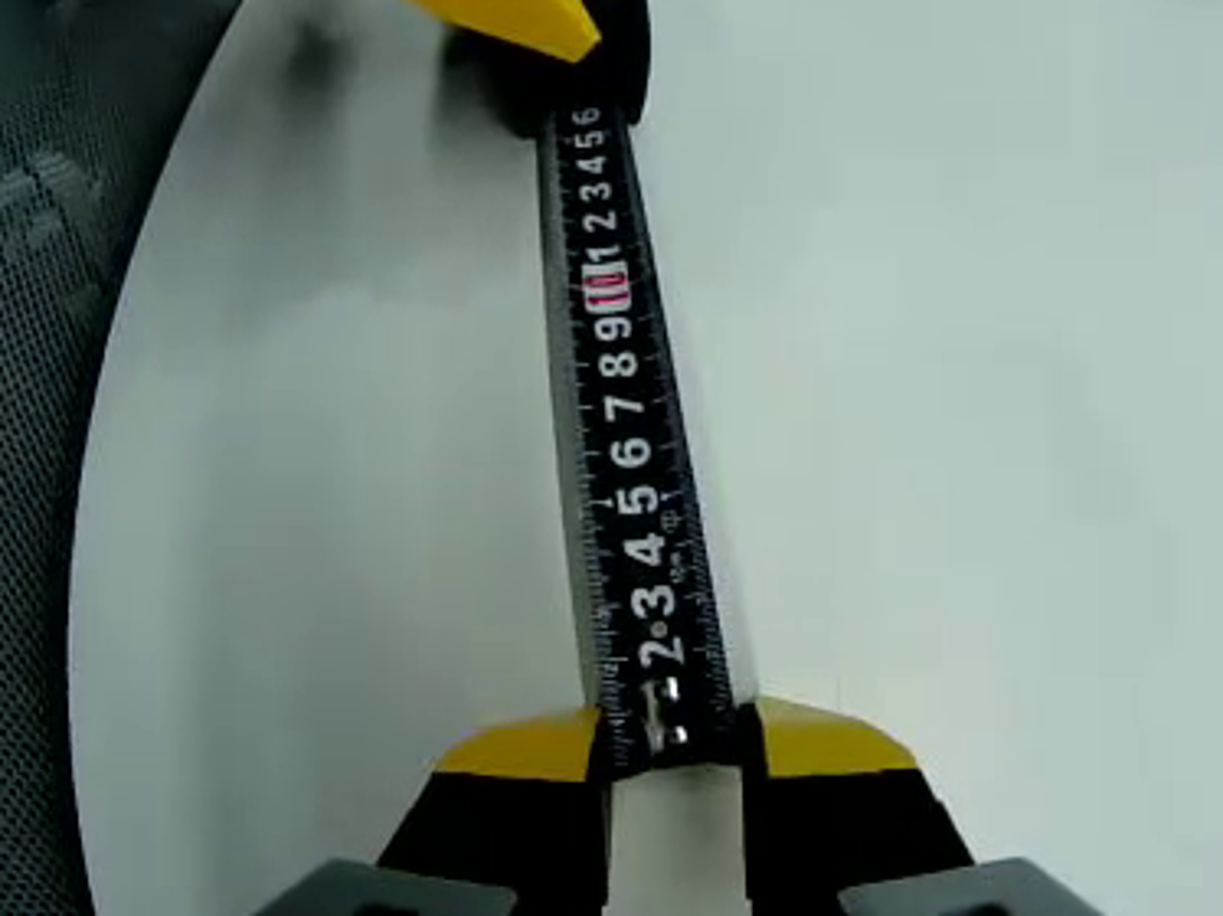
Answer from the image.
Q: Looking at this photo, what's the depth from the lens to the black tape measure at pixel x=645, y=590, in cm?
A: 12.5cm
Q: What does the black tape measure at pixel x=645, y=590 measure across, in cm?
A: 2.5cm
